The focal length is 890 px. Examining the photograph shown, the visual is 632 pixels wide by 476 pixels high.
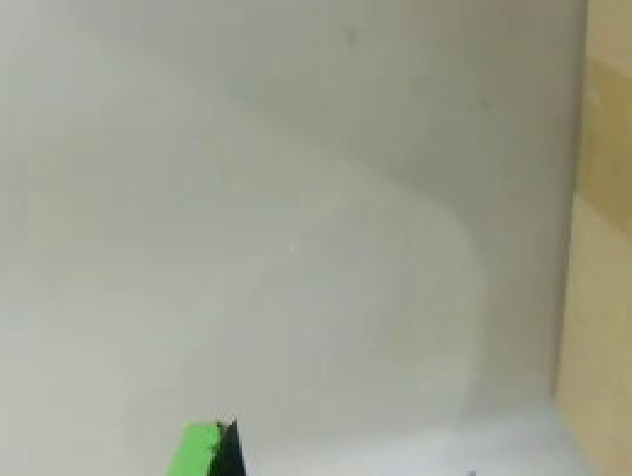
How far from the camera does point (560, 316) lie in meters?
0.319

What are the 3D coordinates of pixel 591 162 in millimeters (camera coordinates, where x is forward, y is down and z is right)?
(280, -24, 90)

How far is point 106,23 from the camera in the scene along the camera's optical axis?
0.251 meters

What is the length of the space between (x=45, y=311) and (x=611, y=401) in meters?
0.187

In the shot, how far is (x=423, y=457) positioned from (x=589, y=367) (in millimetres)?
77

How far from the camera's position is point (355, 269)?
0.297 m

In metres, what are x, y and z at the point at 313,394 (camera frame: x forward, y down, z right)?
(0.314, 0.056, -0.001)

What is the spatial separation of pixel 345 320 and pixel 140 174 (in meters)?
0.087

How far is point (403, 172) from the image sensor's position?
0.935ft

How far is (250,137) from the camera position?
10.72 inches

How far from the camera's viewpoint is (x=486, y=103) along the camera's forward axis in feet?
0.918

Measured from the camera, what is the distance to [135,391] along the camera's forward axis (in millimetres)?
302

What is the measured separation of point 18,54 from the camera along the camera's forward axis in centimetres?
25.1

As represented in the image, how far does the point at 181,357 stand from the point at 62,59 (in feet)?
0.354

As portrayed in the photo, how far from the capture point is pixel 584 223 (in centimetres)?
29.1

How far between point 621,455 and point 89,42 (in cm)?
20.9

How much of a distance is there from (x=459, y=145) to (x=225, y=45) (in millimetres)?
83

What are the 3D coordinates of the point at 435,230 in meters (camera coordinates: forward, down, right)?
(0.295, -0.002, 0.040)
